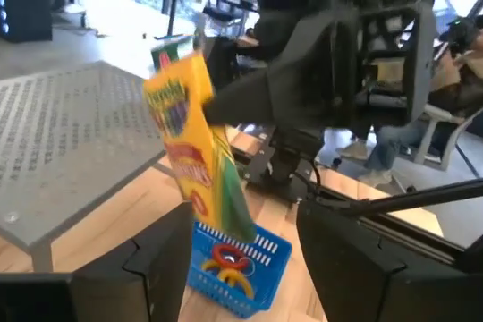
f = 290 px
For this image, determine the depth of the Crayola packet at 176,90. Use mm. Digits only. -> 148
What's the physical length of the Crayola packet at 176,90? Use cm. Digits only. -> 9.2
